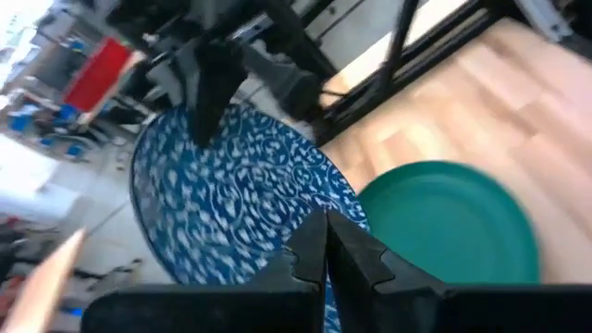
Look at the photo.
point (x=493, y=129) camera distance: 410 millimeters
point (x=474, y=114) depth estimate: 438 millimeters
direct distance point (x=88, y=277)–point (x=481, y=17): 3395 millimeters
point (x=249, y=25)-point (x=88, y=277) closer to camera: point (x=249, y=25)
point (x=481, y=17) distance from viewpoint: 495 millimeters
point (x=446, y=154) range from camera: 438 millimeters
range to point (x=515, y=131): 390 millimeters
